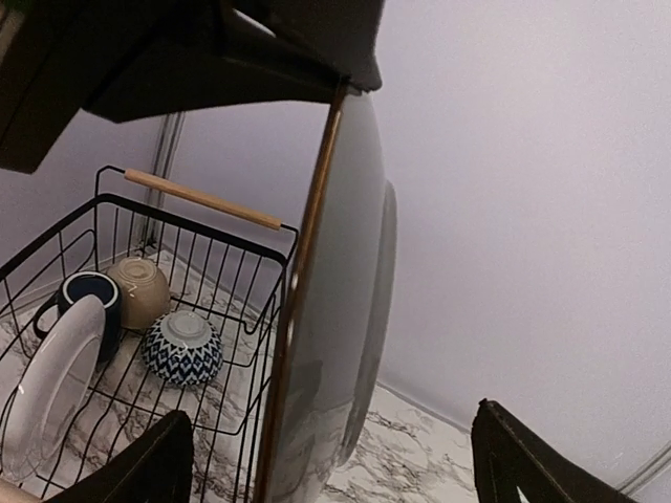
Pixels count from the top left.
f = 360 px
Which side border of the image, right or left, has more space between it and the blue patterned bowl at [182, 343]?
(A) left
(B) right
B
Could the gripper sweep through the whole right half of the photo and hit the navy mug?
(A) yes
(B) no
B
